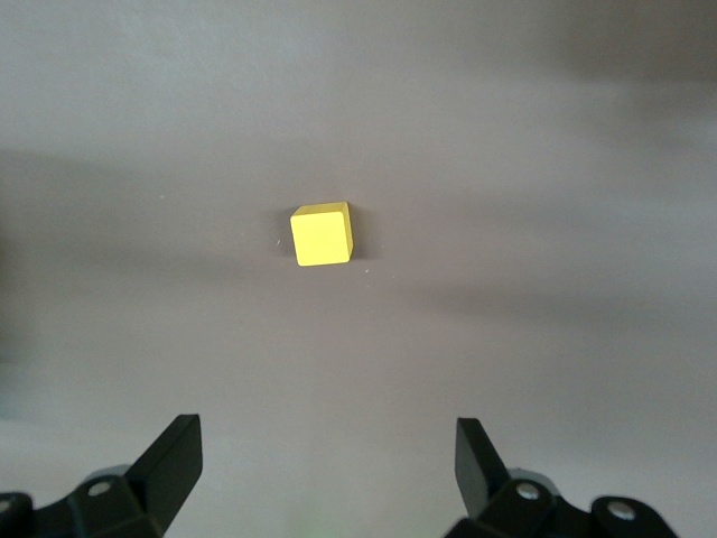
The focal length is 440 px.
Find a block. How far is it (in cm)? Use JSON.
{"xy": [323, 234], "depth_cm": 40.4}
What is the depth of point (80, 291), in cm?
50.0
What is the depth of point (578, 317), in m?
0.467
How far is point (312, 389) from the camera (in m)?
0.525
